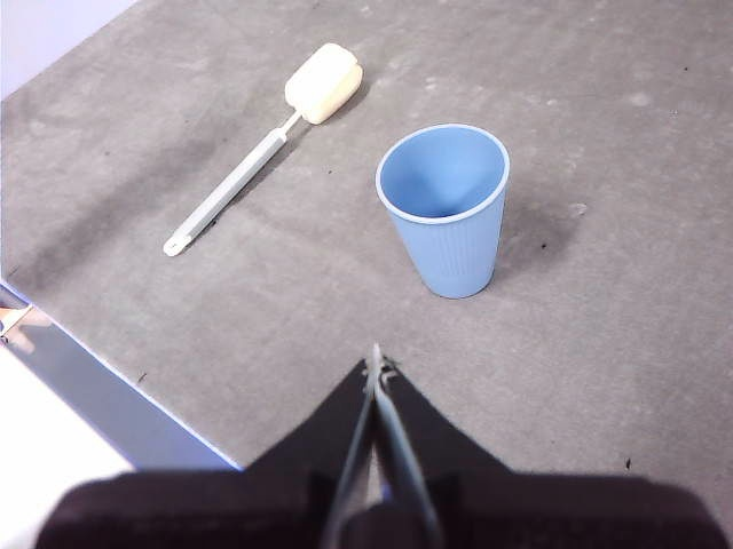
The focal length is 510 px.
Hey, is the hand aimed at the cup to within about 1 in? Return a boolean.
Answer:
false
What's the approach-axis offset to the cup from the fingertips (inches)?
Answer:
9.6
